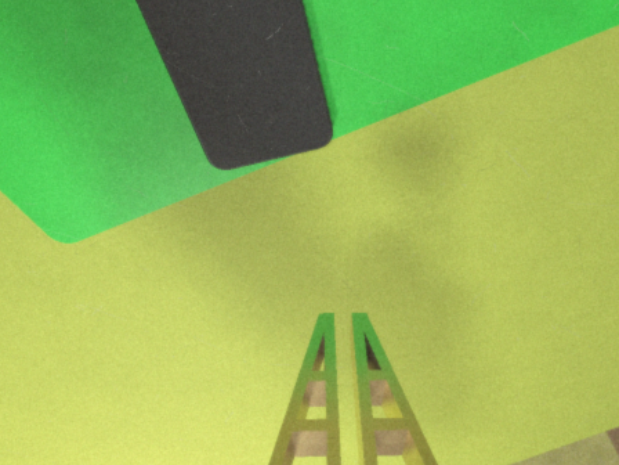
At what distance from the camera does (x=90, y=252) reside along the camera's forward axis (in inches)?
13.55

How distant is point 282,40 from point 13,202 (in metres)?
0.203

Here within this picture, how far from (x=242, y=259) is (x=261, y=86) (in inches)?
5.43

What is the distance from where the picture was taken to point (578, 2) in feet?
0.813

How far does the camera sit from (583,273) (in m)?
0.382

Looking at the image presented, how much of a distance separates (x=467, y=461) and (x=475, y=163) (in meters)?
0.439

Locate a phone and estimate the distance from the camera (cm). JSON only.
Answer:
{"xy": [241, 68], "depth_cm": 25.5}

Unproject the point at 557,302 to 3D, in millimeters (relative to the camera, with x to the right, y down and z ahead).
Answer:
(210, 59, 404)

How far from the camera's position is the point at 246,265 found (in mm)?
359

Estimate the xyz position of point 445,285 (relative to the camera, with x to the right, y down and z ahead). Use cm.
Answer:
(10.9, 4.3, 38.4)

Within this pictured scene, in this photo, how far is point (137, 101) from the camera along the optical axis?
0.273 metres

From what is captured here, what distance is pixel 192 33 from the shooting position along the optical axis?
242 millimetres

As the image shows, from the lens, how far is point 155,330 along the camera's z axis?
0.402 metres

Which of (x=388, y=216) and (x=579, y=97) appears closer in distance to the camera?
(x=579, y=97)

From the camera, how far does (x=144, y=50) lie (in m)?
0.255

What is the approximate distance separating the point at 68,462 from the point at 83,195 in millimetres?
380
